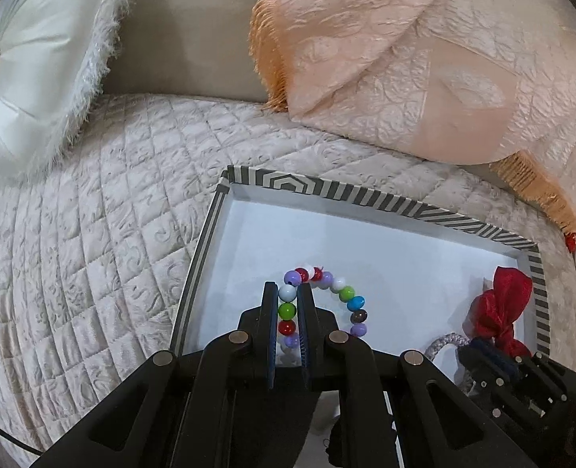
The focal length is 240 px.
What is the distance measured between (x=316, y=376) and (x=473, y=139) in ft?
0.864

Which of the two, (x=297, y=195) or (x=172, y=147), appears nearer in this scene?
(x=297, y=195)

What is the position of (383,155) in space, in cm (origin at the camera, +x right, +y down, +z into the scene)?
(10.0, -8.2, 23.4)

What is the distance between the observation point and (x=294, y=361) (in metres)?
0.138

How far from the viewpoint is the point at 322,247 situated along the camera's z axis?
17.3 centimetres

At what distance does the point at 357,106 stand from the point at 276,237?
0.520 ft

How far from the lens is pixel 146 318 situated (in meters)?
0.143

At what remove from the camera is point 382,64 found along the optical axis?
18.0 centimetres

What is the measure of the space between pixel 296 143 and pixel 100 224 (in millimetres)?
198

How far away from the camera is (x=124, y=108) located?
0.807 feet

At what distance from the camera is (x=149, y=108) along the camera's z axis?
24.8 cm

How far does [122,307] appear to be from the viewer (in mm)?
143

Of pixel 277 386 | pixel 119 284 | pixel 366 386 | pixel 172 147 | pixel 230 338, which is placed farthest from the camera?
pixel 172 147

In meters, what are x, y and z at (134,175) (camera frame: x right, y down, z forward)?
(-0.144, -0.055, 0.193)

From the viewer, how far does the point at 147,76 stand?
25.1 centimetres

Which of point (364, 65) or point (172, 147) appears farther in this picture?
point (172, 147)

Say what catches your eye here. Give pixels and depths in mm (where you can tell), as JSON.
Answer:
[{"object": "quilted cream bedspread", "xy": [89, 231], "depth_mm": 164}, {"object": "striped-rim tray", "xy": [388, 201], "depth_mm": 165}, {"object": "peach fringed throw", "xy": [407, 64], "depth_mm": 171}, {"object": "multicolored bead bracelet", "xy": [330, 290]}, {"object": "round white cushion", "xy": [30, 60]}]

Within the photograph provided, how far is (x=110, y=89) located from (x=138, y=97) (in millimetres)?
68
